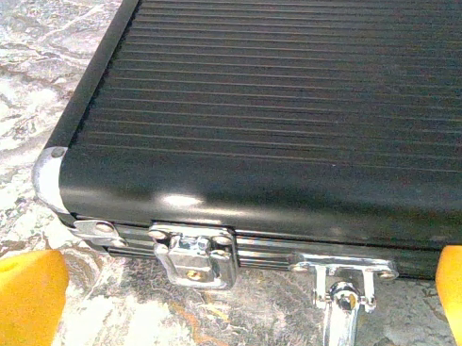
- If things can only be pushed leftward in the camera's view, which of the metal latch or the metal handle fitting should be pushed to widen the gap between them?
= the metal latch
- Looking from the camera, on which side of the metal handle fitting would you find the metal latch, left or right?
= left
